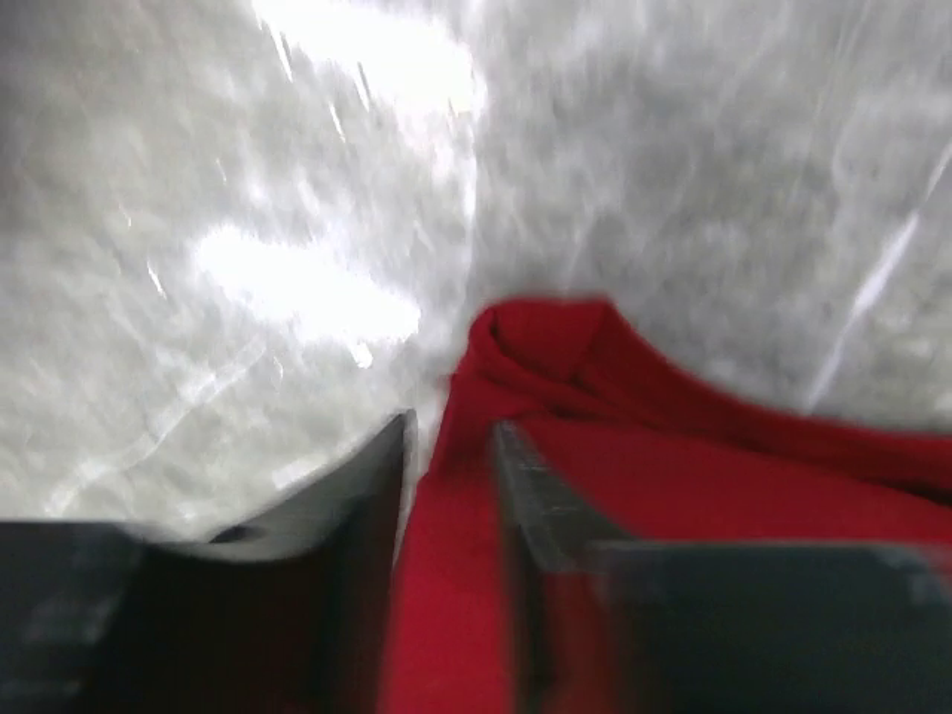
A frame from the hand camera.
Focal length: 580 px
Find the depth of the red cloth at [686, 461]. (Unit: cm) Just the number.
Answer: 17.8
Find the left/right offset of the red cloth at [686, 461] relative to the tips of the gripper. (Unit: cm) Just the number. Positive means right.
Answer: +7.1
